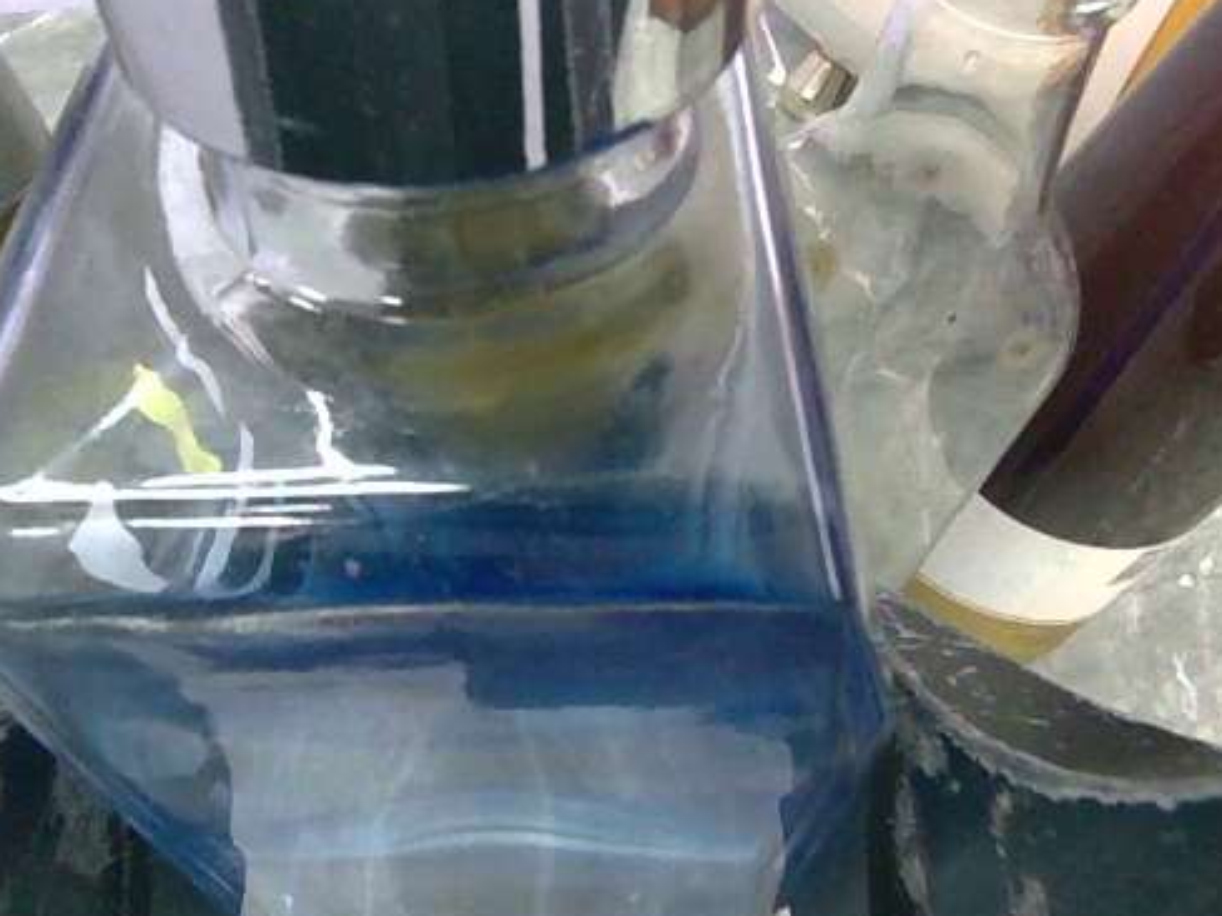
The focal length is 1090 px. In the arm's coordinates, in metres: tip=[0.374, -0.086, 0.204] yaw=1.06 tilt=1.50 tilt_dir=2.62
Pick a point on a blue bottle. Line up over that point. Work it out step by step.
Blue bottle: pixel (365, 535)
Spot straight below the gripper: (538, 847)
Error right in the image ≈ -0.009 m
Error up in the image ≈ -0.038 m (as if seen from straight overhead; perspective puts the point's pixel above the landing spot)
Image right, in the arm's axes = (cos(yaw), sin(yaw)) = (cos(1.06), sin(1.06)) = (0.489, 0.872)
Image up, in the arm's axes = (-sin(yaw), cos(yaw)) = (-0.872, 0.489)
Move = error right · image right + error up · image up = -0.009 · (0.489, 0.872) + (-0.038) · (-0.872, 0.489) = (0.029, -0.026) m
New position = tip + move = (0.374, -0.086) + (0.029, -0.026) = (0.403, -0.112) m
Length of the move = √(0.029² + (-0.026)²) = 0.039 m
Lined up before moving (within 0.02 m)? 0.039 ≥ 0.02, so no
